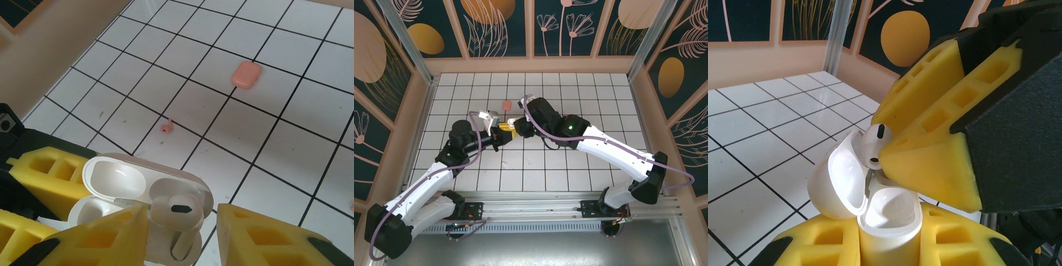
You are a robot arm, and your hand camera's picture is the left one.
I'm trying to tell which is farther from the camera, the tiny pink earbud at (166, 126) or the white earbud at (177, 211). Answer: the tiny pink earbud
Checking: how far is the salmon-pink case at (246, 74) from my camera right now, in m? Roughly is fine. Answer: 0.42 m
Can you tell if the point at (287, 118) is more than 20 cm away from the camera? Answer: yes
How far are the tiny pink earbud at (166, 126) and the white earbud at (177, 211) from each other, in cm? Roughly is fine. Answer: 34 cm
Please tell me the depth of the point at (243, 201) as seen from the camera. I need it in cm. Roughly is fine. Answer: 35 cm
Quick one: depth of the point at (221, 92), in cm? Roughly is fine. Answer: 44 cm
